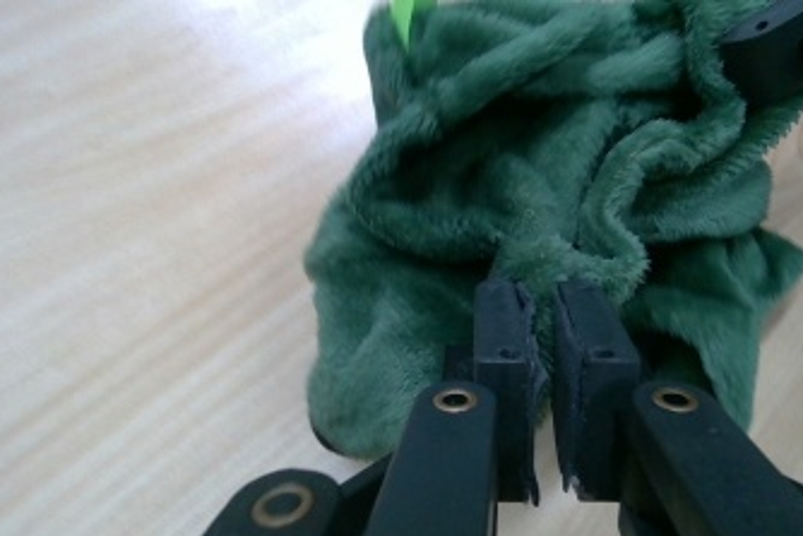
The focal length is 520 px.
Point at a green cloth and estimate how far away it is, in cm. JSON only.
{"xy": [563, 164], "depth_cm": 12.9}
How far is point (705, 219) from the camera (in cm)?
14.5
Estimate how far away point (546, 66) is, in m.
0.122
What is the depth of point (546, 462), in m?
0.163
